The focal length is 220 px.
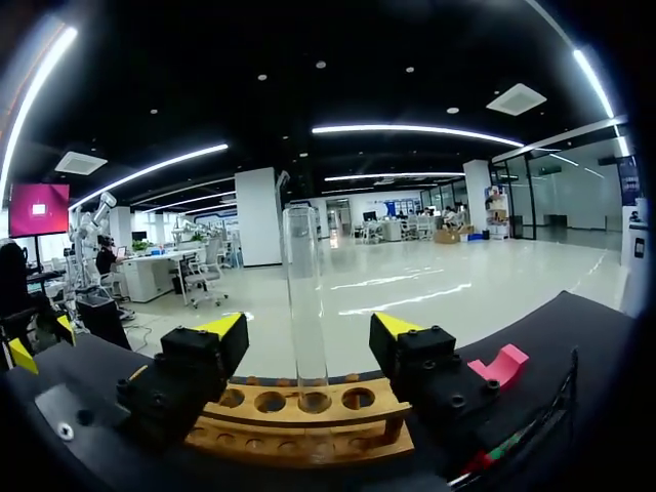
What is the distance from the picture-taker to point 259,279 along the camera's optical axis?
12.521 ft

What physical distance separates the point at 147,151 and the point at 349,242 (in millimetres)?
5170

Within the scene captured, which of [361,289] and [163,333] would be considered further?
[361,289]

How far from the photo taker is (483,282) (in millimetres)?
2248

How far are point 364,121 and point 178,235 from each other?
4.286m

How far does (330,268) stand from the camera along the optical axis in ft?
13.536

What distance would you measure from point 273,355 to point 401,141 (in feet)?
15.624

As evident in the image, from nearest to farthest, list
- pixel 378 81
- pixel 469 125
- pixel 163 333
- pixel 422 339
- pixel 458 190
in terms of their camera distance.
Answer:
pixel 422 339 < pixel 163 333 < pixel 378 81 < pixel 469 125 < pixel 458 190

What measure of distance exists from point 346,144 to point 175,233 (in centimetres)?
410.8

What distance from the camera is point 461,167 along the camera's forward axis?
197.13 inches

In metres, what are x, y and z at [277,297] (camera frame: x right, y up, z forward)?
(-0.517, -0.805, 2.870)

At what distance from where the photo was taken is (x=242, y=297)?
2.912 m

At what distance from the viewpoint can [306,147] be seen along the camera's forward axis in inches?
165.63

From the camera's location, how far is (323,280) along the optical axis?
133.87 inches

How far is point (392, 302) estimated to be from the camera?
2.300 m

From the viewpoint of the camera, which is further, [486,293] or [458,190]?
[458,190]

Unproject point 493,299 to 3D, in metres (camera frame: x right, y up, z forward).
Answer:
(1.999, -0.682, 1.743)

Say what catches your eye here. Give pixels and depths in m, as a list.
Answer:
- test tube [304, 297]: 0.084 m
- wooden rack [309, 420]: 0.096 m
